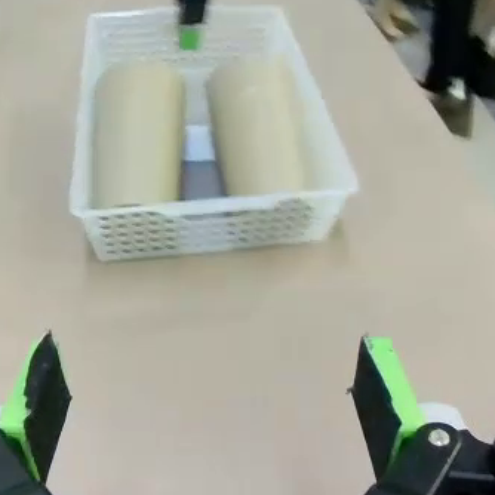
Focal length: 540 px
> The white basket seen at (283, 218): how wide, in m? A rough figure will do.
About 0.21 m.
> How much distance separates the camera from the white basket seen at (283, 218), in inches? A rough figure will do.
Approximately 16 in.
